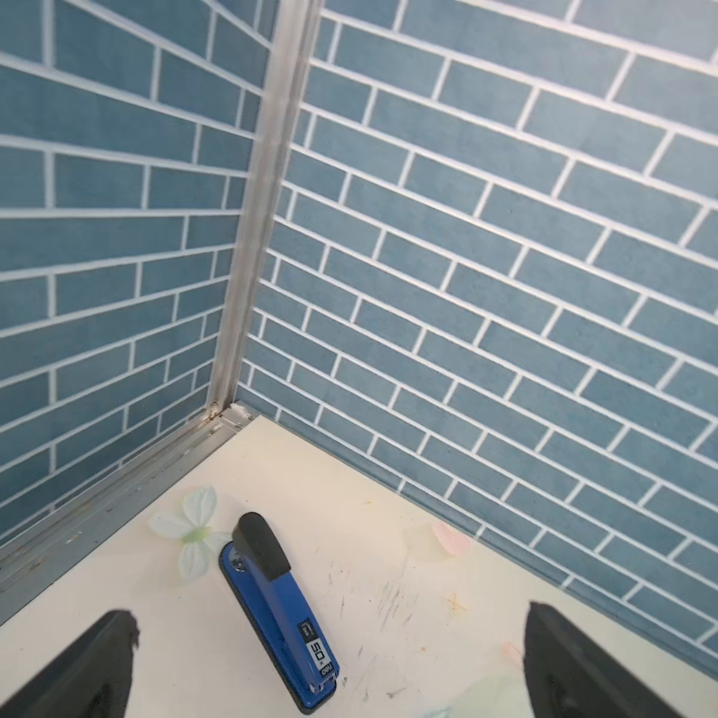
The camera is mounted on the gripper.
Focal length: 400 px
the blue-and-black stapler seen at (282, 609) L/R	left
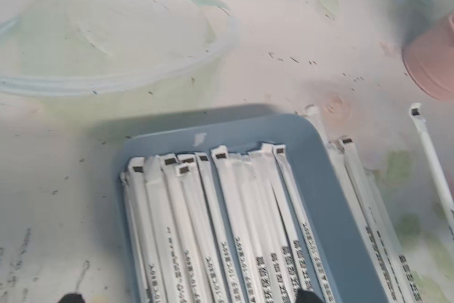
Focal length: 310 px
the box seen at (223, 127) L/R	right
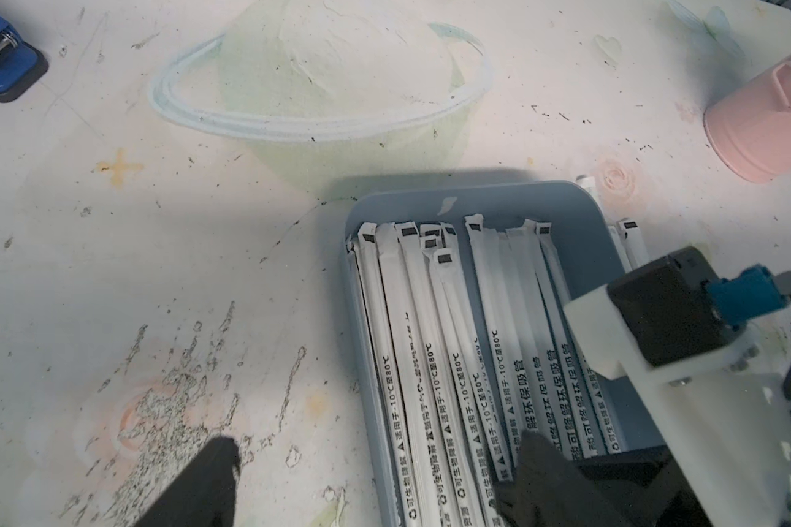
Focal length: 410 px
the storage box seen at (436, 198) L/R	right
